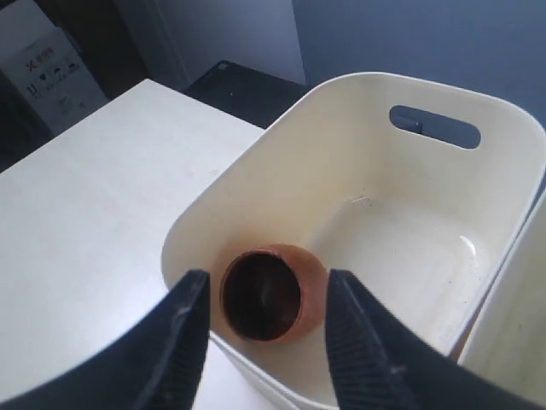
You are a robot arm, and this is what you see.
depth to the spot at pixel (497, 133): 12.0 in
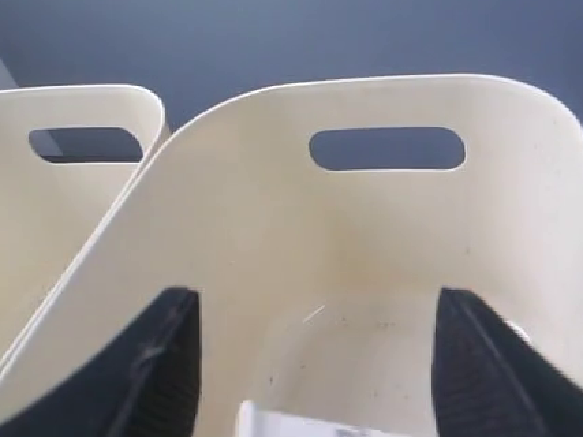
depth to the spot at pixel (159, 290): 11.4 in
